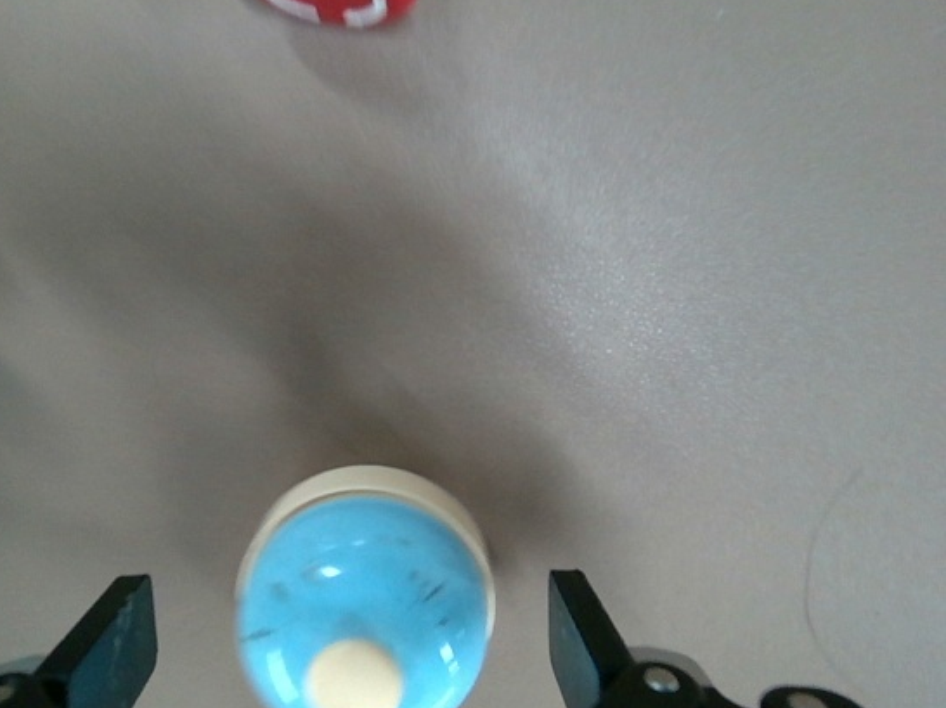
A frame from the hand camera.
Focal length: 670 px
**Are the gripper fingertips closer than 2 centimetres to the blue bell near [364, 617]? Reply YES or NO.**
NO

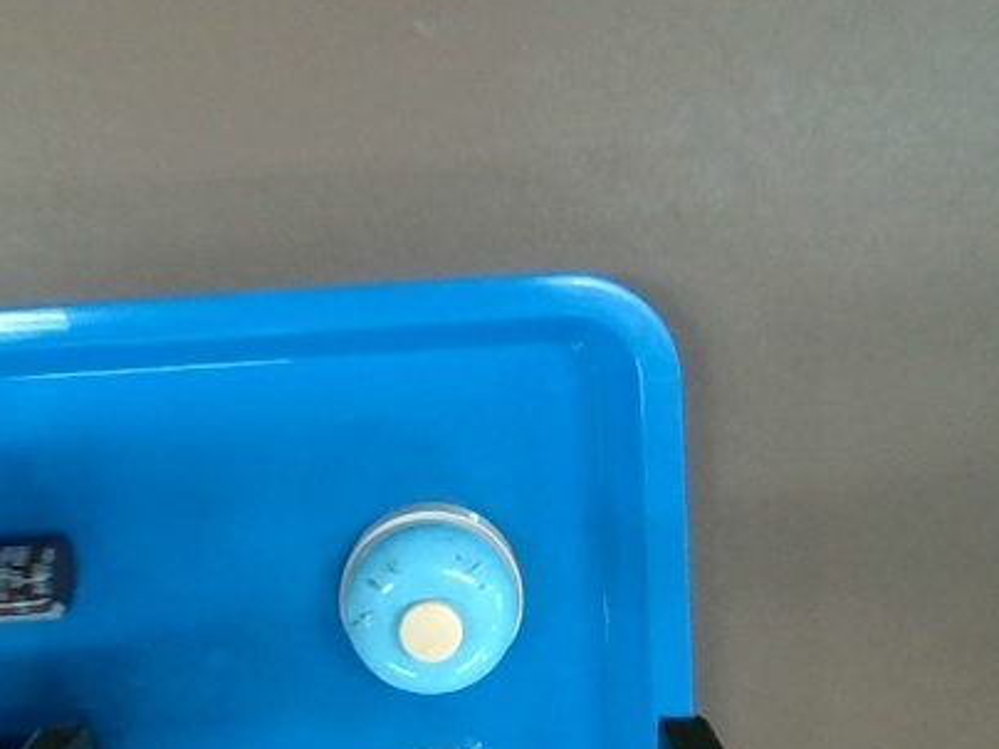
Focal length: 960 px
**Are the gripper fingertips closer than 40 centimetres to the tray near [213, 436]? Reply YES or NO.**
YES

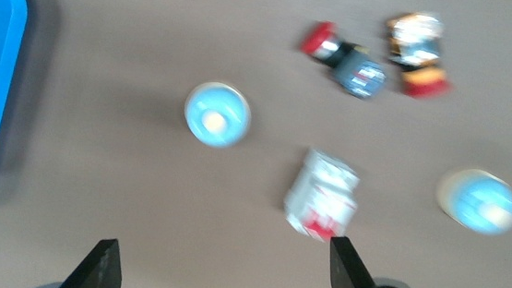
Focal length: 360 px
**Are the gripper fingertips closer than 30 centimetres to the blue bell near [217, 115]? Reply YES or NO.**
YES

